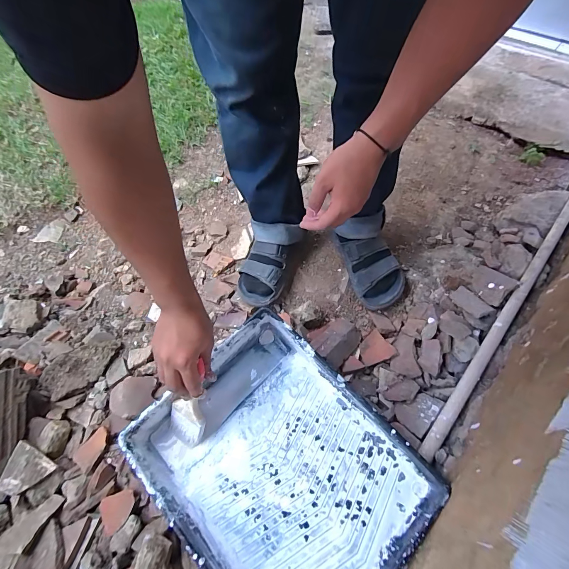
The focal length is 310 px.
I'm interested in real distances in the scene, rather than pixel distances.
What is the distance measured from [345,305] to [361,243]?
5.55 inches

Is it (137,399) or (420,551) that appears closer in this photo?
(420,551)

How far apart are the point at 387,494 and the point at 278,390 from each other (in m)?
0.202

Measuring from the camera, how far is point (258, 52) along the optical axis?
41.2 cm

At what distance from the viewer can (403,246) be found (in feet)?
2.519

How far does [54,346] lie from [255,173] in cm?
50.1

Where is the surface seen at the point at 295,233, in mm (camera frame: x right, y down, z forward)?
(23, -113, 679)

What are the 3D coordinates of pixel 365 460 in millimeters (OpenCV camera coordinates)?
(115, 248, 431)

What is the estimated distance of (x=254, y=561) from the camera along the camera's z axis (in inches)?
15.08

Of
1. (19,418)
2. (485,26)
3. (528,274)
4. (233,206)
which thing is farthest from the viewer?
(233,206)

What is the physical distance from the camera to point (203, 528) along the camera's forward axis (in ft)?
1.313

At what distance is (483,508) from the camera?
31.6 cm

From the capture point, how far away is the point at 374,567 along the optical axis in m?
0.375

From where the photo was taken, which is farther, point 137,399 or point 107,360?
point 107,360

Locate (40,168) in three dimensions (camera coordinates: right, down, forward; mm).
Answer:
(-783, -374, 983)

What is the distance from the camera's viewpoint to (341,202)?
35.3cm

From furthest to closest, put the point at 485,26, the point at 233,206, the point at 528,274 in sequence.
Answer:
1. the point at 233,206
2. the point at 528,274
3. the point at 485,26

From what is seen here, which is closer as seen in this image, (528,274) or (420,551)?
(420,551)

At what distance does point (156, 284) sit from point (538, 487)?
40.5 cm

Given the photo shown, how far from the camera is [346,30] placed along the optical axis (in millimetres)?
424

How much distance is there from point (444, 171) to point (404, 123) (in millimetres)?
698

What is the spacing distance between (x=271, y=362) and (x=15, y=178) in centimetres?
103.8

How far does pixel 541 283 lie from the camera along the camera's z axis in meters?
0.636
